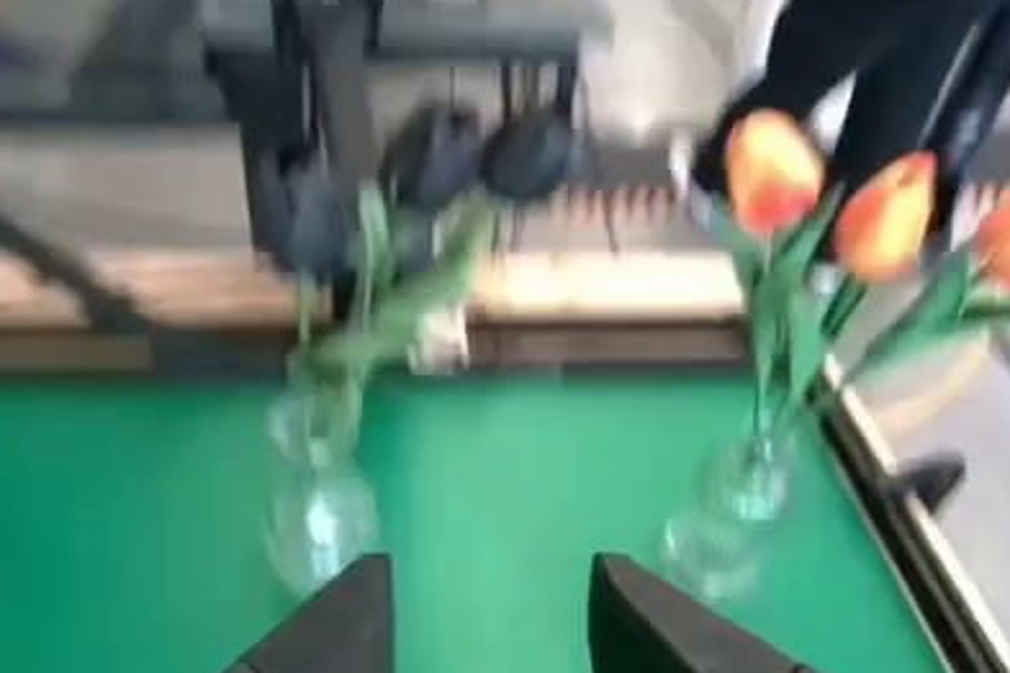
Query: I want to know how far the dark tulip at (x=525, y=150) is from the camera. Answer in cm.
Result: 32cm.
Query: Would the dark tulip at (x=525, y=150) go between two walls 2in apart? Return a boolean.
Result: True
